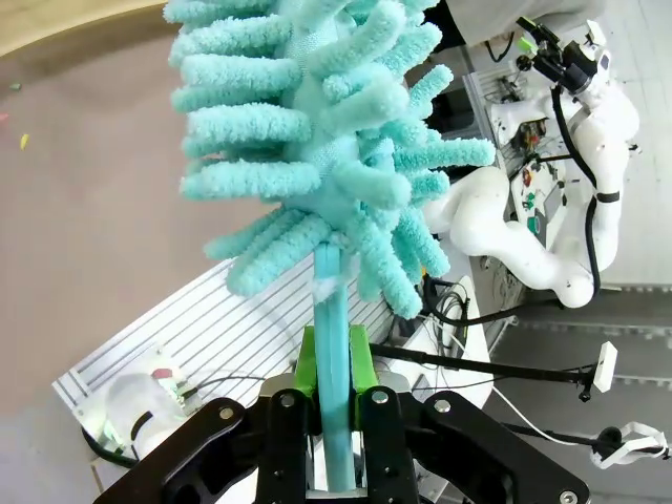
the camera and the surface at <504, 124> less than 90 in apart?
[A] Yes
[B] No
[A] Yes
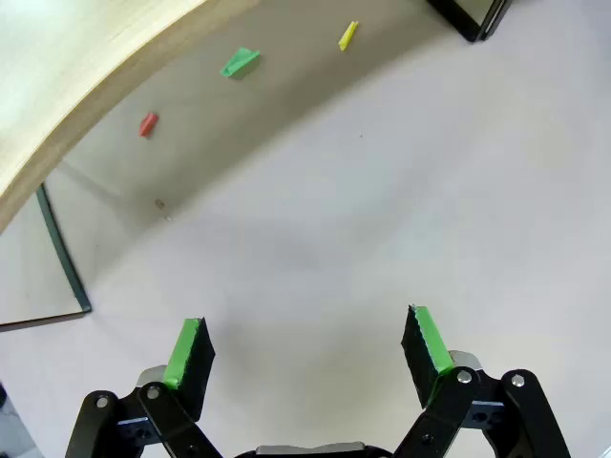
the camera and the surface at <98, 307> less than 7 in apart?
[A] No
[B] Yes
[A] No
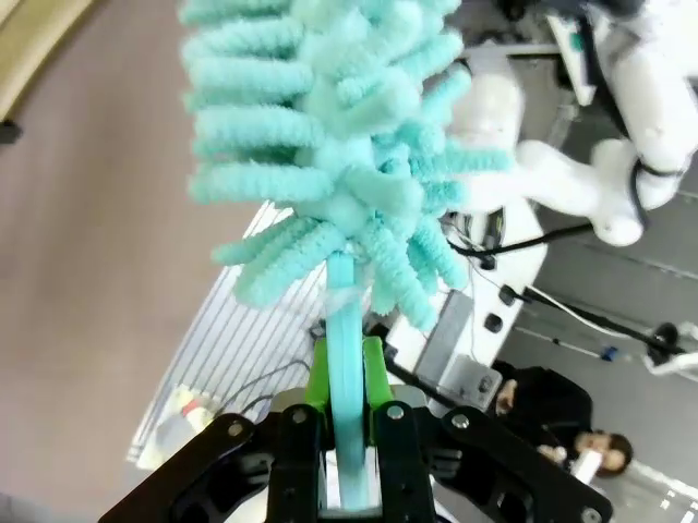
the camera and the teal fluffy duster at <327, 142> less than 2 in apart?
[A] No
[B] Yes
[A] No
